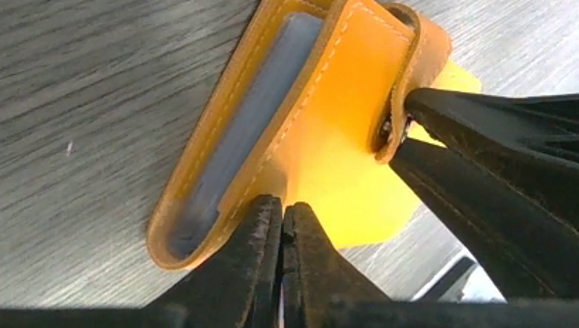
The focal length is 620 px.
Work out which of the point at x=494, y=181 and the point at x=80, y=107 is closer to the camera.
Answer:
point at x=80, y=107
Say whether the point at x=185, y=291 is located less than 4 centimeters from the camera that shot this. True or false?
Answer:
false
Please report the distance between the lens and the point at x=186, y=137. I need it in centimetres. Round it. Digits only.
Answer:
14
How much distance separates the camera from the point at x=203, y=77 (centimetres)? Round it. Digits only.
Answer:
13
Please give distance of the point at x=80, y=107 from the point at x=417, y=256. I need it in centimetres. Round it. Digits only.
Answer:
30
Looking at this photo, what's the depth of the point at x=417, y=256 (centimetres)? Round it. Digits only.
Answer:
38
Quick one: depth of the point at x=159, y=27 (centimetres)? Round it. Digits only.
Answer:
11
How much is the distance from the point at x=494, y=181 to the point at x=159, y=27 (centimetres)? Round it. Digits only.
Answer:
9
